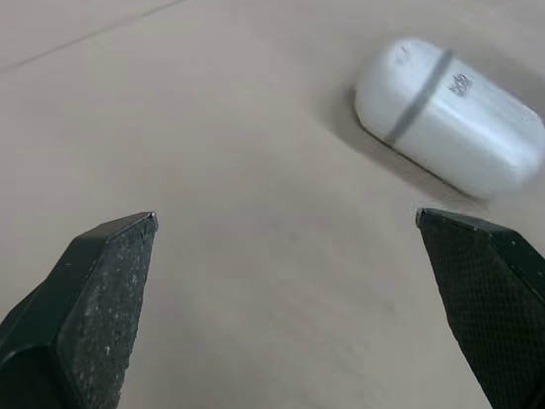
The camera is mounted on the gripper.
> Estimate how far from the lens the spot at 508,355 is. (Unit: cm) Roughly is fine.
7 cm
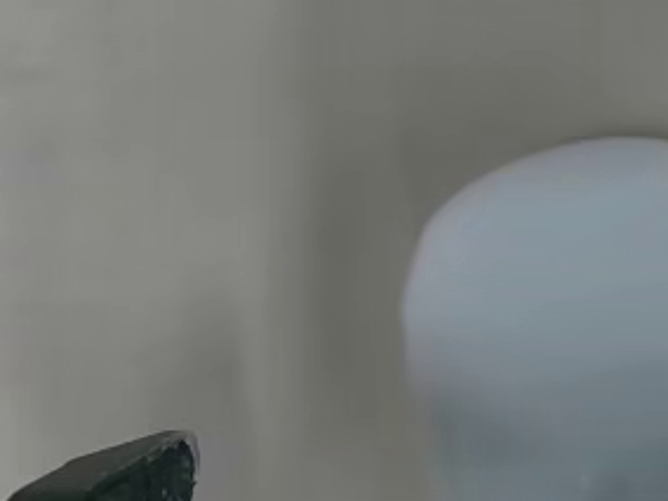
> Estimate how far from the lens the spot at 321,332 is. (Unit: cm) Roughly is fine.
13 cm
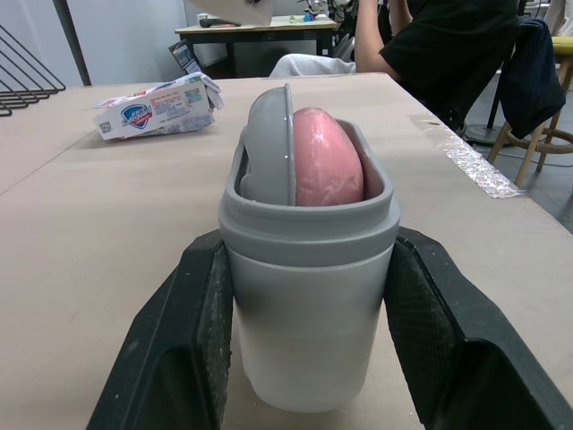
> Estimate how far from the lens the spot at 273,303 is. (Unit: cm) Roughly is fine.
8 cm
